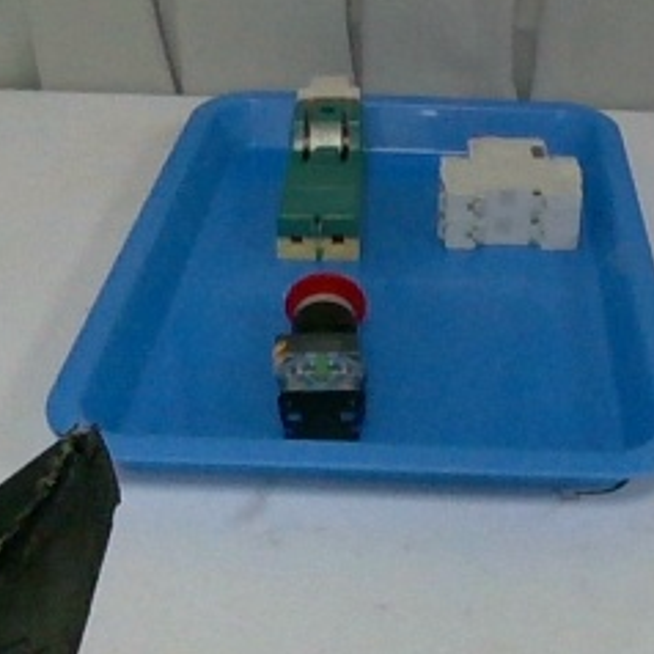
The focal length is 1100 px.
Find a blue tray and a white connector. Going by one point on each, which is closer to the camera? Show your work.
Blue tray: pixel (523, 364), depth ≈ 52.9 cm
White connector: pixel (509, 190), depth ≈ 59.1 cm
Comparison: 52.9 < 59.1
Closer: blue tray
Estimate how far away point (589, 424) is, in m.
0.493
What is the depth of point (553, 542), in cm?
43.6
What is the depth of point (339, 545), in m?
0.432
